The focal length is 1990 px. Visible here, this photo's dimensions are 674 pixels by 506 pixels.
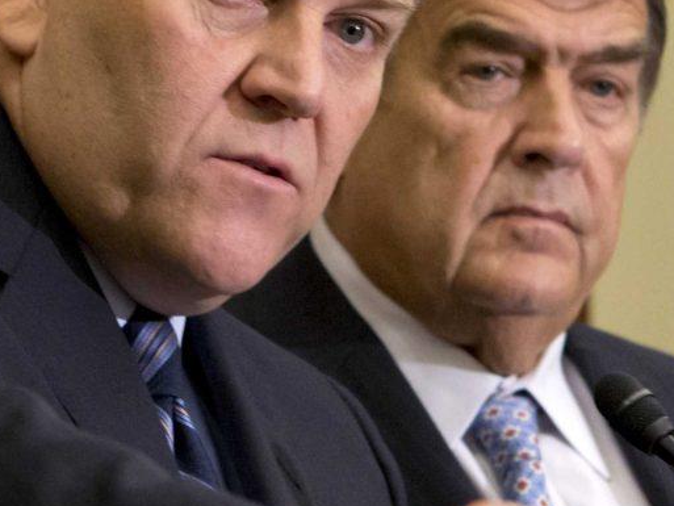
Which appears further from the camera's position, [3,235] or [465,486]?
[465,486]

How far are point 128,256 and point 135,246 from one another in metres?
0.03

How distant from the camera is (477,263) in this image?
2912 millimetres

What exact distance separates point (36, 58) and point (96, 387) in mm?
358

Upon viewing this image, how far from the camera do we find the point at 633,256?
4.36 meters

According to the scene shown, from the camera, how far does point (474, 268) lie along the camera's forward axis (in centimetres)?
290

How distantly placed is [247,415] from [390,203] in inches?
34.1

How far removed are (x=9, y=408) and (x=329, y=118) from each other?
96 centimetres

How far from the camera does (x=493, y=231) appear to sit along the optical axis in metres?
2.95

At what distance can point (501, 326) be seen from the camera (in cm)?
291

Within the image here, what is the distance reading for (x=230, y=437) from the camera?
7.08ft

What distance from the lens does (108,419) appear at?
1843 mm

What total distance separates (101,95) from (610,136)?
1291 mm

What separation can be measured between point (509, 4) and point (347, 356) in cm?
58

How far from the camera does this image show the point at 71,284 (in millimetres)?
1917

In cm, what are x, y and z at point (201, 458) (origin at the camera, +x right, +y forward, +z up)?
(-14, 204, -21)

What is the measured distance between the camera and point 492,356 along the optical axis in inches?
116

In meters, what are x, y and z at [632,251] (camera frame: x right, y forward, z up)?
(0.65, 4.36, 0.00)

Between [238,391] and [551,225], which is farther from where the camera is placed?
[551,225]

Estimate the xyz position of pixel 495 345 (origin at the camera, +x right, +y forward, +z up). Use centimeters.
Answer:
(23, 292, -13)
